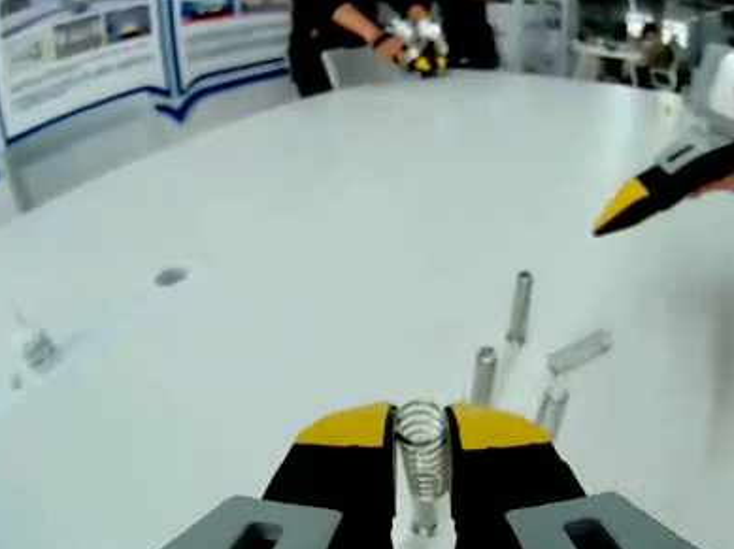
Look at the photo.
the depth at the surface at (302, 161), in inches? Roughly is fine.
26 in
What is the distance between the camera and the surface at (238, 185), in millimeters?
589 mm
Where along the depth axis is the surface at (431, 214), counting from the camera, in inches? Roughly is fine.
18 in
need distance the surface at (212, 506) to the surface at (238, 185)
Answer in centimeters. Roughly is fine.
49 cm
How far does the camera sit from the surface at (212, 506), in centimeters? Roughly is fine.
19 cm
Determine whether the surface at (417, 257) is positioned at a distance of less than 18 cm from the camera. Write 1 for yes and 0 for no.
0
